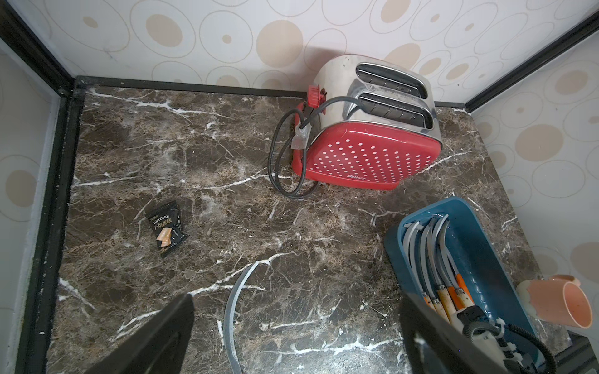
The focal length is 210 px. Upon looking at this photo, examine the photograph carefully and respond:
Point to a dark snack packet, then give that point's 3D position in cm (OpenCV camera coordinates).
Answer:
(167, 228), at (-22.4, 6.7, 36.2)

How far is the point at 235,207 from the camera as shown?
42.6 centimetres

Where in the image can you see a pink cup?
(560, 302)

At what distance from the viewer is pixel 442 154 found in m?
0.651

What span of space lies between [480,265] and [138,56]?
35.05 inches

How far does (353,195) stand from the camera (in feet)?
1.687

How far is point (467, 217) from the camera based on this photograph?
51.9 cm

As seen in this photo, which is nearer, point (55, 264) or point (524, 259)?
point (55, 264)

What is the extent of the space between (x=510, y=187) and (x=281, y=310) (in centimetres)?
85.7

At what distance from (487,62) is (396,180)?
497 mm

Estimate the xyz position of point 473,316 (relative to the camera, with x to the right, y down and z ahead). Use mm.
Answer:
(290, 200, 344)

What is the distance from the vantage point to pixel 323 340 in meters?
0.394

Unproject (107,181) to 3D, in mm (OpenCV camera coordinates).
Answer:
(-343, -8, 378)

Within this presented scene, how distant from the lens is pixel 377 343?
420 mm

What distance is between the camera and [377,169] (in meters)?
0.431

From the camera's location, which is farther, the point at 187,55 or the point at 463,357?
the point at 187,55

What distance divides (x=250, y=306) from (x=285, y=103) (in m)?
0.438

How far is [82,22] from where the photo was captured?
362 mm

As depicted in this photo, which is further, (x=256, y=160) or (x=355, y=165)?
(x=256, y=160)
